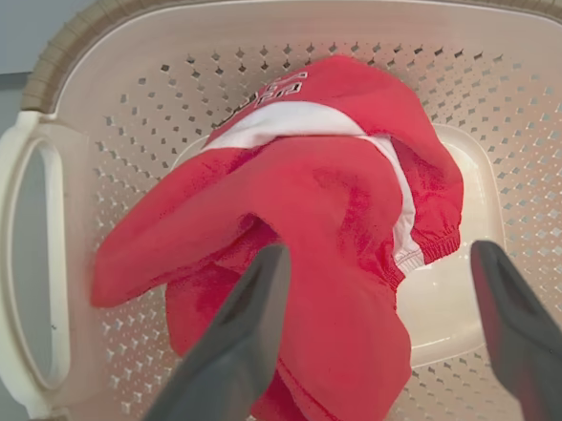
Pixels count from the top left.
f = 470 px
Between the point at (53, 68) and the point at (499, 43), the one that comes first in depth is the point at (53, 68).
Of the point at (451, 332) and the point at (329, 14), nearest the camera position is the point at (329, 14).
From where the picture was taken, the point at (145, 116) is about 230 millimeters away.
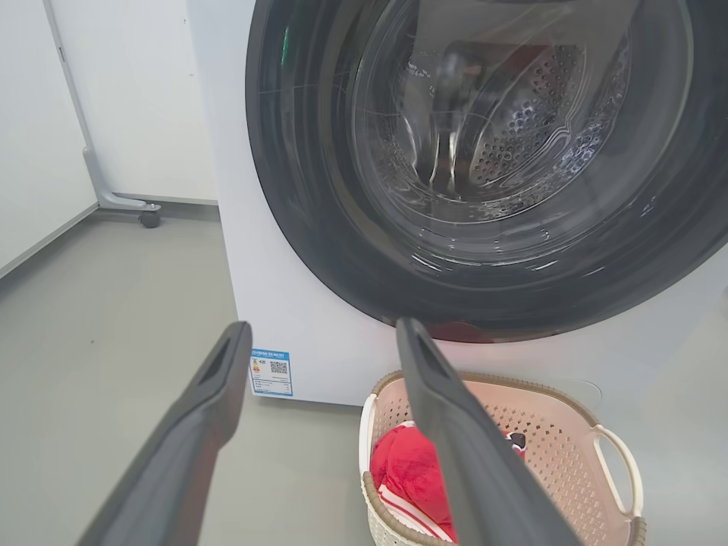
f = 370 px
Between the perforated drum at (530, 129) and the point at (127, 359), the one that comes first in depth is the perforated drum at (530, 129).
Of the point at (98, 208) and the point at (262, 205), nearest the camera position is the point at (262, 205).
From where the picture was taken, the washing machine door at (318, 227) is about 365 millimeters away.
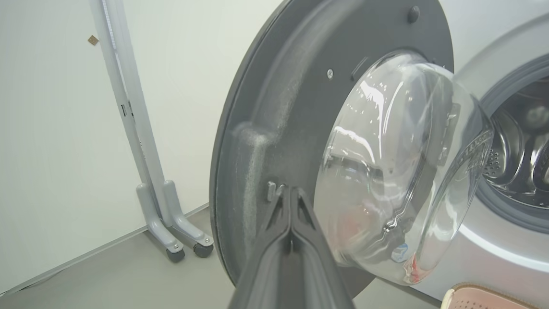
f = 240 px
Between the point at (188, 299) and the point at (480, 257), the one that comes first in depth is the point at (480, 257).
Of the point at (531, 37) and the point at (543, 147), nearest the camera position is the point at (531, 37).
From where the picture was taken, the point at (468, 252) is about 461 millimeters away.
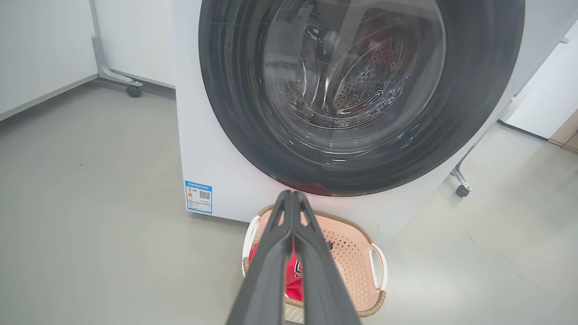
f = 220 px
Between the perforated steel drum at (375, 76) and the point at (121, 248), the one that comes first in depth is the perforated steel drum at (375, 76).
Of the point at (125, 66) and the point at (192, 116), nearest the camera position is the point at (192, 116).
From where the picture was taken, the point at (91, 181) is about 586 millimeters away.
